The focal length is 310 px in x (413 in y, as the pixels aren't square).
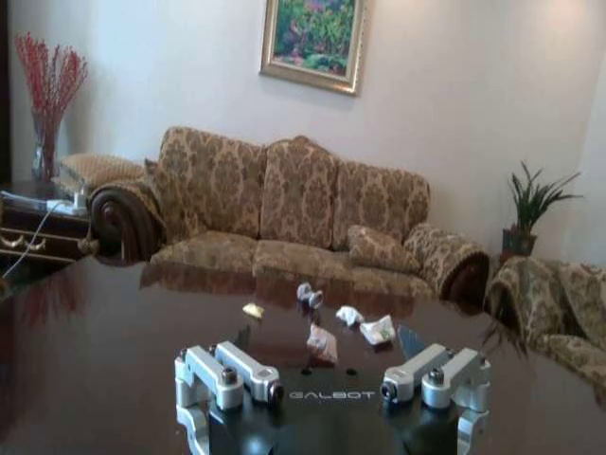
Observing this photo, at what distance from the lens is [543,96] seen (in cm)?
274.7

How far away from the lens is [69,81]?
7.413ft

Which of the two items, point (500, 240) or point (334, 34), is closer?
point (334, 34)

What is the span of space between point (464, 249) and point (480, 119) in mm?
1369

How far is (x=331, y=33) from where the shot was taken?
8.163 ft

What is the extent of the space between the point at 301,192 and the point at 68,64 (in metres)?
1.870

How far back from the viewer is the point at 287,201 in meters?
2.282

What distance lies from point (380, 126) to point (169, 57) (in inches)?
68.81

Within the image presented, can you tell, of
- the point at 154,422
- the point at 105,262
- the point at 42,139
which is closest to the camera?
the point at 154,422

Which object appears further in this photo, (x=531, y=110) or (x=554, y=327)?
(x=531, y=110)

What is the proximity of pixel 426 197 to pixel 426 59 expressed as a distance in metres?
0.926

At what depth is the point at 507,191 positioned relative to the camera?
2.810 m

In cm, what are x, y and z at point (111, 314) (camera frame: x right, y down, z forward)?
(-53.8, 17.2, 84.9)

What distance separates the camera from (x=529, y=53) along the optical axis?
2692 millimetres

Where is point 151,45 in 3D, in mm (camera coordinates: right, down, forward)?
(-1187, -1078, 2374)

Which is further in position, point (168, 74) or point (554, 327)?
point (168, 74)

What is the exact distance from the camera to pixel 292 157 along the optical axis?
2314 mm

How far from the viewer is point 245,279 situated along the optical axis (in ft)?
4.146

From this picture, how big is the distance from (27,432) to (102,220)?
131.7cm

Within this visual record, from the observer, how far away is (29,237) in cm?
167.4

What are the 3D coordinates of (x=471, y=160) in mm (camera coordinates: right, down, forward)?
(1486, -477, 2743)

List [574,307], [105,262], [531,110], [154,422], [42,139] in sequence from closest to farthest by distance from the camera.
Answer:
1. [154,422]
2. [105,262]
3. [574,307]
4. [42,139]
5. [531,110]

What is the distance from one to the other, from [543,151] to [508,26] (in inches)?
35.63
